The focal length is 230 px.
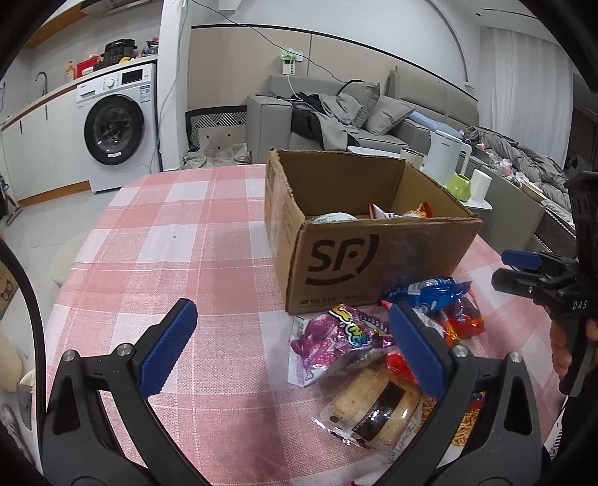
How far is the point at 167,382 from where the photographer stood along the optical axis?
16.2 cm

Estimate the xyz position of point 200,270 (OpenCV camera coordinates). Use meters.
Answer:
(-0.123, 0.047, 0.290)

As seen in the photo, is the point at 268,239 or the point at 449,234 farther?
the point at 268,239

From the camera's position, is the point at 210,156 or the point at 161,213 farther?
the point at 210,156

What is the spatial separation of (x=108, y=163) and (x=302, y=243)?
201.7cm

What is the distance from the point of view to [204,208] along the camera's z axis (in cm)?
41.4

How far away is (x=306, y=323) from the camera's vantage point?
239 millimetres

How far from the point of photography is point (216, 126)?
7.115ft

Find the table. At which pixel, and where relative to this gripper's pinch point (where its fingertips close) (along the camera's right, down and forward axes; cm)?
(179, 239), offset (-17.8, -2.8, 20.4)

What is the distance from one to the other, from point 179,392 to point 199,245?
21.9 centimetres

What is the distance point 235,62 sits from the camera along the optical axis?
5.950ft

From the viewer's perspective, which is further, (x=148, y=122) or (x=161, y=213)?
(x=148, y=122)

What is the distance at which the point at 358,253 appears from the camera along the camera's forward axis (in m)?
0.20

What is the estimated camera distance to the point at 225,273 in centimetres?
29.0

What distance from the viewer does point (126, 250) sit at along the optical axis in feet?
0.98

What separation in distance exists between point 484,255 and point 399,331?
38.2cm

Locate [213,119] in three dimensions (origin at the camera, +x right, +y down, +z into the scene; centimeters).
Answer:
(-83.7, -123.3, 211.6)

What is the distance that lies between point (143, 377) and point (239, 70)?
8.446 ft
